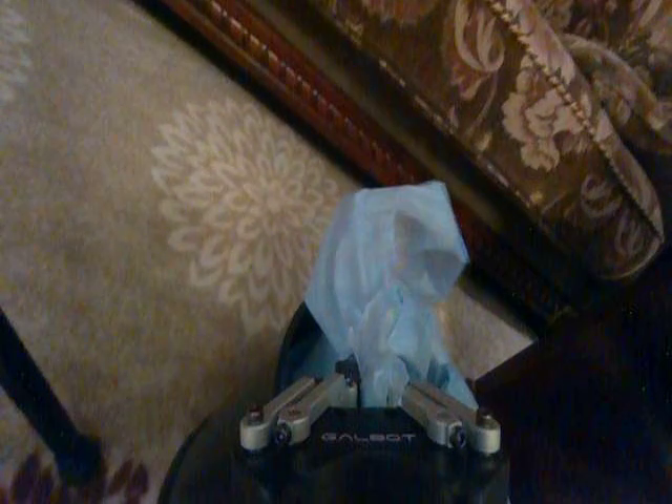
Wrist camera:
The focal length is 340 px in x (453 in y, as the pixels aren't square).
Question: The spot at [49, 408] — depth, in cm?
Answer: 27.7 cm

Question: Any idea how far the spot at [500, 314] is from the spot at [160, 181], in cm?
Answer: 104.5 cm

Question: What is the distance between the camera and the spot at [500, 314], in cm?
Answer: 114.5 cm

